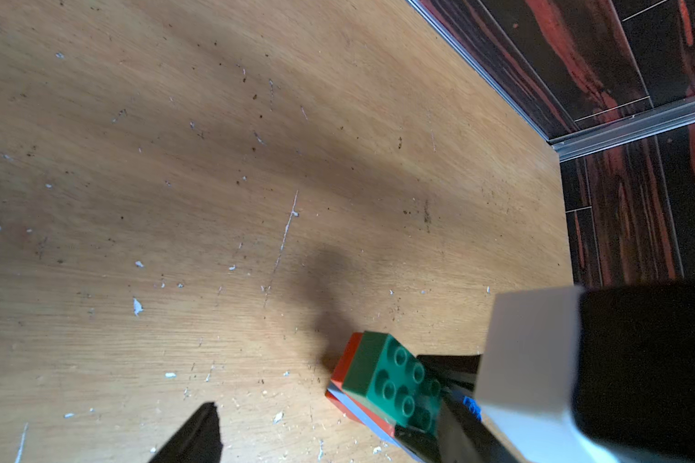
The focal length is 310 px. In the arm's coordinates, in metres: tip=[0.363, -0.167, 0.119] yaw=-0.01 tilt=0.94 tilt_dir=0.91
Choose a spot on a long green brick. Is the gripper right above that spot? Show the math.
Long green brick: at (385, 382)
Going straight down, the gripper lands at: (203, 370)
Error right in the image ~ 0.068 m
Error up in the image ~ -0.003 m
Image right, in the arm's axes = (cos(yaw), sin(yaw)) = (cos(-0.01), sin(-0.01)) = (1.000, -0.010)
Image up, in the arm's axes = (-sin(yaw), cos(yaw)) = (0.010, 1.000)
Move = error right * image right + error up * image up = 0.068 * (1.000, -0.010) + (-0.003) * (0.010, 1.000) = (0.068, -0.004) m
Goal = tip + move = (0.363, -0.167) + (0.068, -0.004) = (0.431, -0.171) m
Length of the move = sqrt(0.068**2 + (-0.004)**2) = 0.068 m
Lined up (within 0.02 m)? 0.068 >= 0.02, so no
